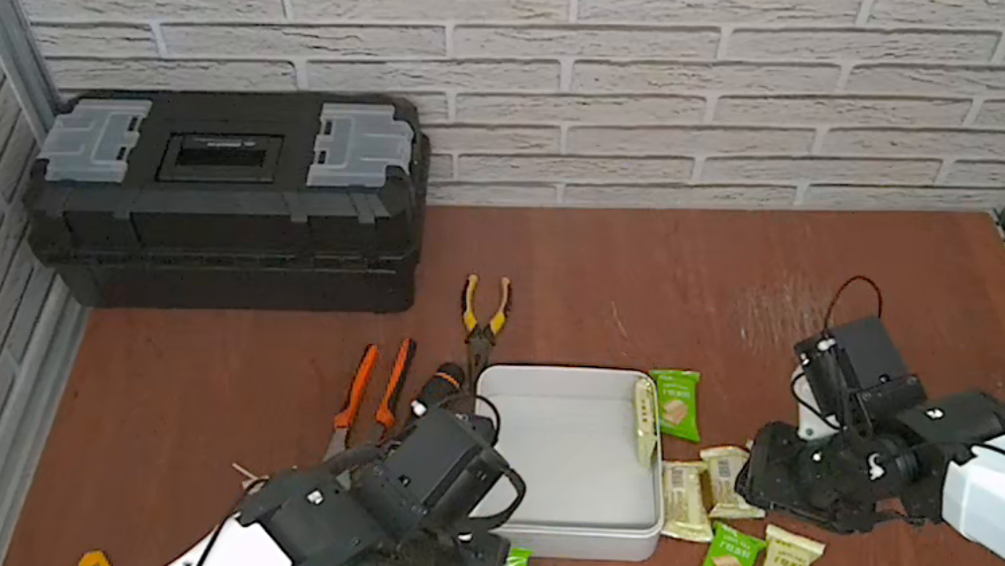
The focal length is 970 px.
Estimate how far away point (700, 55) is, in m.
1.092
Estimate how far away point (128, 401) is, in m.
1.056
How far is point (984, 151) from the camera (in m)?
1.205
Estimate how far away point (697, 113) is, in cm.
116.0
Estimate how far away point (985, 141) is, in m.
1.188
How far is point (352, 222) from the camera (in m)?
0.998
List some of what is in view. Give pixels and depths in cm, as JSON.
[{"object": "yellow handled small pliers", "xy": [478, 346], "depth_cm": 109.4}, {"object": "black toolbox", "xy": [257, 202], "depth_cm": 100.3}]
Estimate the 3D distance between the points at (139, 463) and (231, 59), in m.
0.452
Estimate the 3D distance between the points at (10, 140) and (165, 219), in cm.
23.1
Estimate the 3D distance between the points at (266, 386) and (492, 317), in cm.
26.3
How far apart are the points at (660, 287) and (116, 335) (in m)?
0.633
